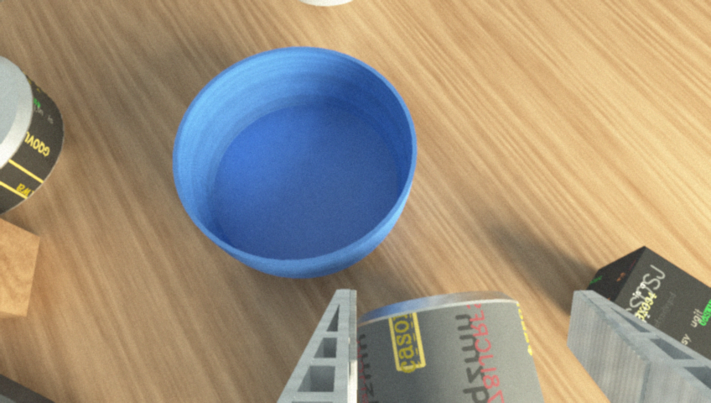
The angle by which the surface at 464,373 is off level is 3 deg.
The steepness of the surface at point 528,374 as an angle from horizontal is 49 deg.
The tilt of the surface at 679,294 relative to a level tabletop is 0 deg.
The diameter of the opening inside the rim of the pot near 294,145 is 100 mm.
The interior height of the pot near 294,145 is 40 mm.
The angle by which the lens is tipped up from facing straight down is 22 deg.
